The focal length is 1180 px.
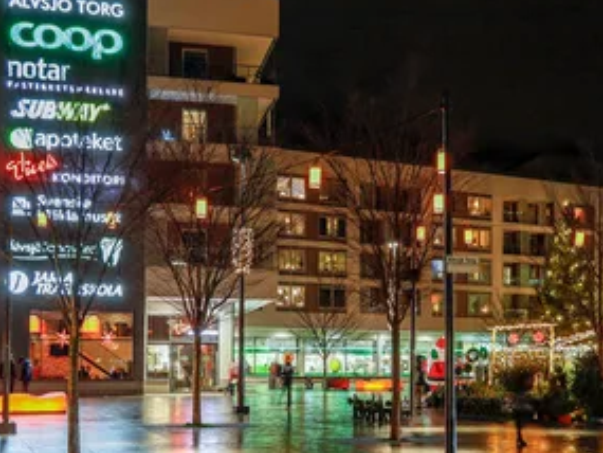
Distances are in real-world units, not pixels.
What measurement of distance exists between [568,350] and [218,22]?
24492mm

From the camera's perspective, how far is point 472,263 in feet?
62.2

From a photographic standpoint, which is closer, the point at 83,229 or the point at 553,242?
the point at 83,229

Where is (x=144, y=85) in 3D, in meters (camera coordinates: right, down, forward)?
(-6.12, -5.52, 47.07)

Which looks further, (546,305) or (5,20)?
(546,305)

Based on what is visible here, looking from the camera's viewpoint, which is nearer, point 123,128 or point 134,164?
point 134,164

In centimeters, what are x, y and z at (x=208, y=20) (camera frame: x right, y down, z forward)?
(-440, -981, 5681)

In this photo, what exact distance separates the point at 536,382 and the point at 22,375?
20896 millimetres

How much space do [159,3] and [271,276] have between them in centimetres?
1436

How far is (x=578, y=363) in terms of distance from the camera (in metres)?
36.5

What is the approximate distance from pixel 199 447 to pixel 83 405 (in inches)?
865

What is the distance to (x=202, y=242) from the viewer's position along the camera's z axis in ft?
110

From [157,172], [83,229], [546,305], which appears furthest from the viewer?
[546,305]

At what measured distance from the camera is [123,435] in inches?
1163

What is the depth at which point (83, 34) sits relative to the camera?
2152 inches

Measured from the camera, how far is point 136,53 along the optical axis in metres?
55.4

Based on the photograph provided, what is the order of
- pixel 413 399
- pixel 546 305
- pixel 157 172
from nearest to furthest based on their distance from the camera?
pixel 157 172
pixel 413 399
pixel 546 305

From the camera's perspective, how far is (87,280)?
48911 mm

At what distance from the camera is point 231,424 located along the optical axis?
1303 inches

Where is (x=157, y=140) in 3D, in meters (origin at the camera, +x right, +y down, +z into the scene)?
(-3.98, -2.38, 33.29)

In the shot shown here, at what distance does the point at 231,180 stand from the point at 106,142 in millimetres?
17728

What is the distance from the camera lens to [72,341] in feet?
73.7

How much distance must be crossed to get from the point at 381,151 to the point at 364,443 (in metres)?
7.94
